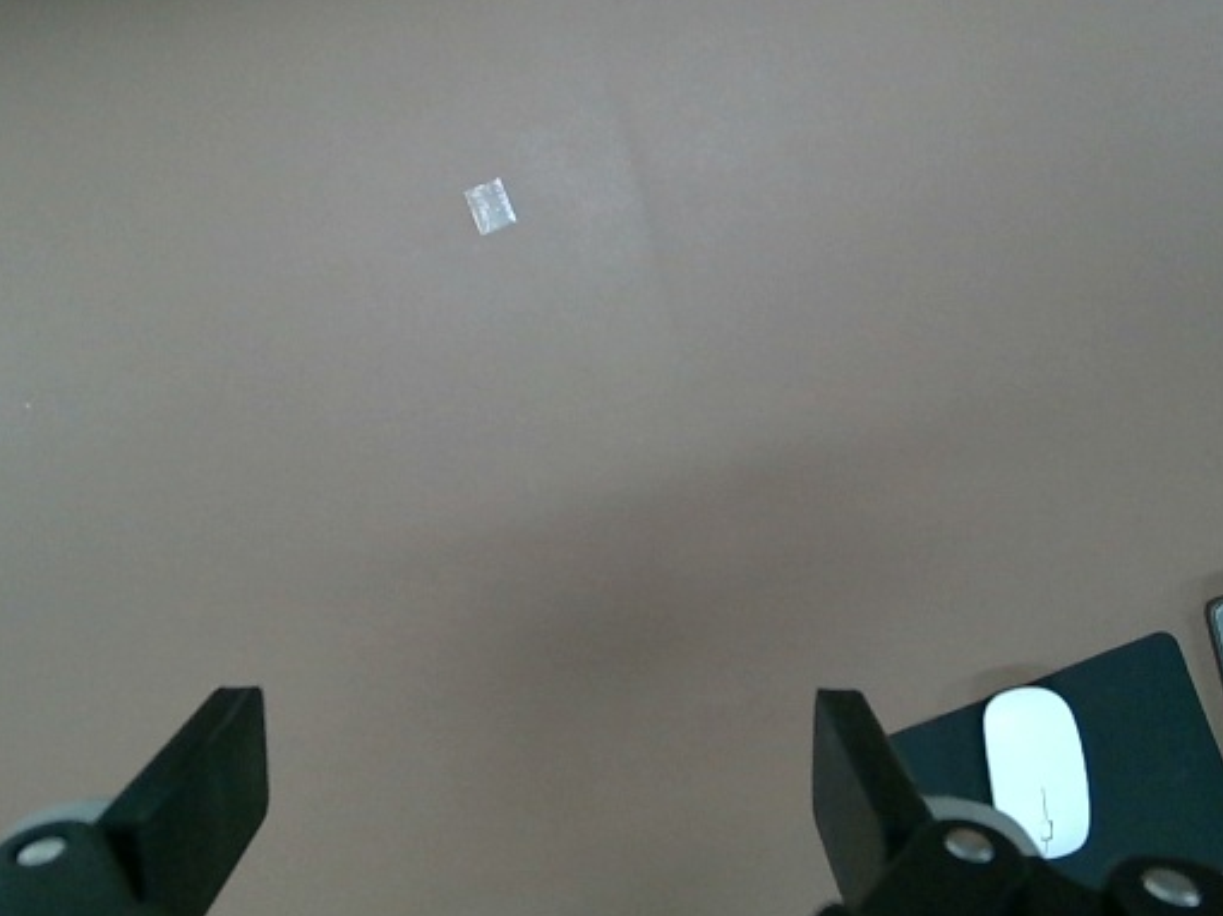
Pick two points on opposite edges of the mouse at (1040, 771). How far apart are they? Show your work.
Physical size ≈ 5.9 cm
Edges: (989, 779), (1084, 765)
Size in pixels = √((1084 − 989)² + (779 − 765)²) = 96 px
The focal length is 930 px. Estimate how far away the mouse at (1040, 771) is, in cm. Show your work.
Distance from the camera = focal length × physical size ÷ size in pixels = 930 × 5.9 ÷ 96 = 57.2 cm
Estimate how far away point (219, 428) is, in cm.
59.5
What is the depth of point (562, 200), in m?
0.580
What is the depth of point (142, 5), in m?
0.580
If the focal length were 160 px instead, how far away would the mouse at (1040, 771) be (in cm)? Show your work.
Distance from the camera = focal length × physical size ÷ size in pixels = 160 × 5.9 ÷ 96 = 9.8 cm
